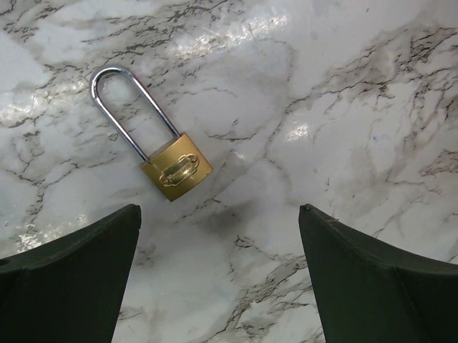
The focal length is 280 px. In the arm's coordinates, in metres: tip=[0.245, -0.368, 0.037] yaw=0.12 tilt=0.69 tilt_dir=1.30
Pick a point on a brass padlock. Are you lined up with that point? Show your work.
Brass padlock: at (177, 167)
Where the gripper would land if it went straight down: (209, 197)
Error right in the image ≈ -0.019 m
Error up in the image ≈ 0.022 m
Image right, in the arm's axes = (cos(yaw), sin(yaw)) = (cos(0.12), sin(0.12)) = (0.993, 0.120)
Image up, in the arm's axes = (-sin(yaw), cos(yaw)) = (-0.120, 0.993)
Move = error right × image right + error up × image up = -0.019 × (0.993, 0.120) + 0.022 × (-0.120, 0.993) = (-0.022, 0.020) m
Goal = tip + move = (0.245, -0.368) + (-0.022, 0.020) = (0.223, -0.348) m
Distance to move = √((-0.022)² + 0.020²) = 0.030 m
Lined up (within 0.02 m)? 0.030 ≥ 0.02, so no
